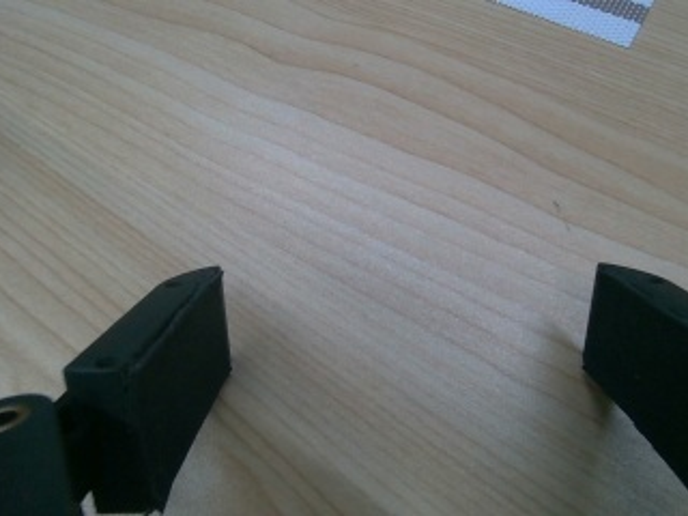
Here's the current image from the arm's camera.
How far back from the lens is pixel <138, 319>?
2.9 inches
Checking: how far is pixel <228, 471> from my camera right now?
4.2 inches
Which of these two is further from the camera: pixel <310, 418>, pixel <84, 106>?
Pixel <84, 106>
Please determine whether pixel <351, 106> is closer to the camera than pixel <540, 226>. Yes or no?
No
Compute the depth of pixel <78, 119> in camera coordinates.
6.2 inches
